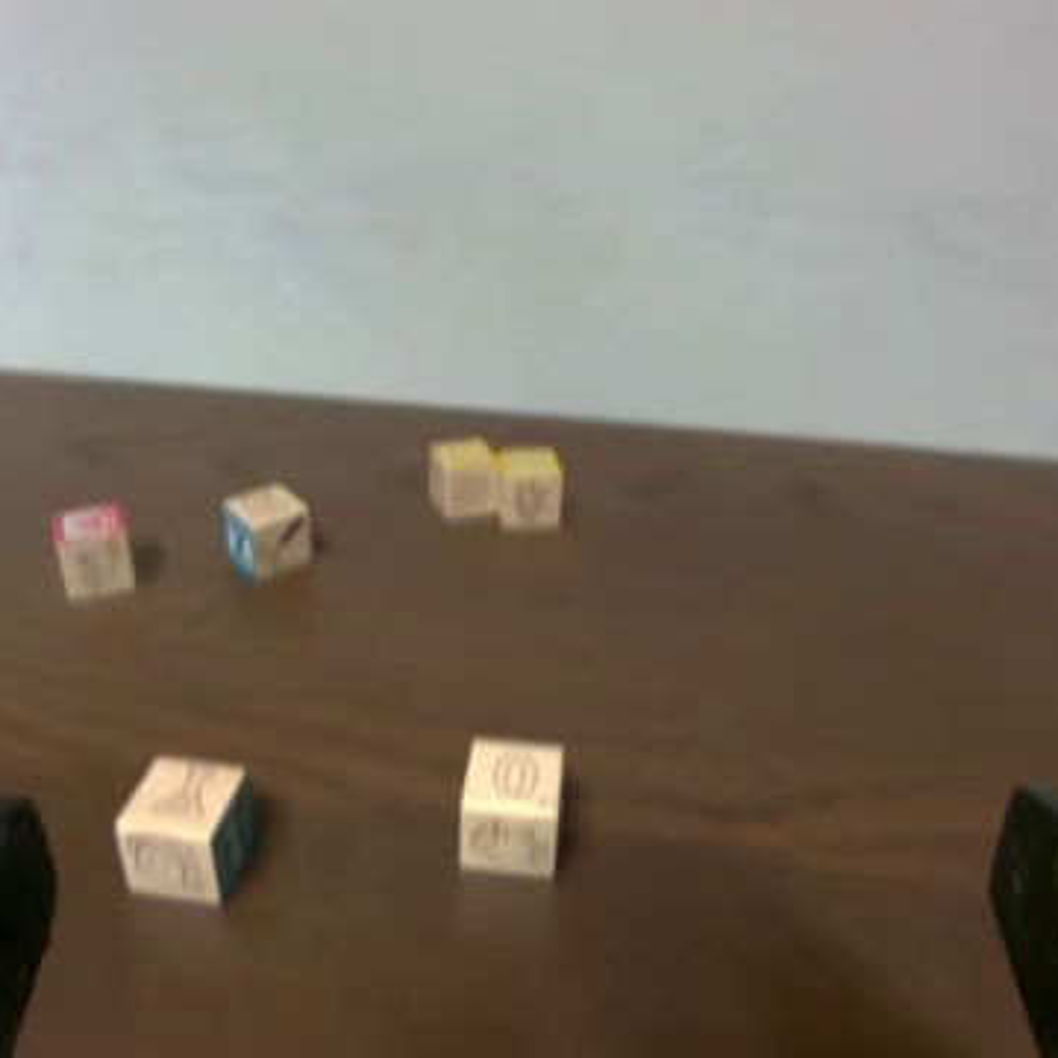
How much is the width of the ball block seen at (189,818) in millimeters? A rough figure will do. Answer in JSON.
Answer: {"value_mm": 42}
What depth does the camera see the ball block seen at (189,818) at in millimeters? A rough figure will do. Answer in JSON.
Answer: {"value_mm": 279}
